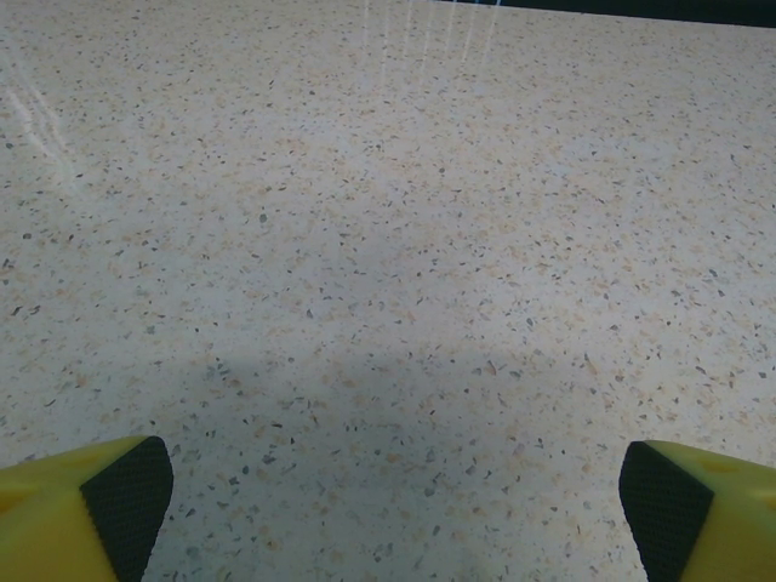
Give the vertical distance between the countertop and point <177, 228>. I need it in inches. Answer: 0.0 in
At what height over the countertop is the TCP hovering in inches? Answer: 2.7 in
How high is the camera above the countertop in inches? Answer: 6.4 in
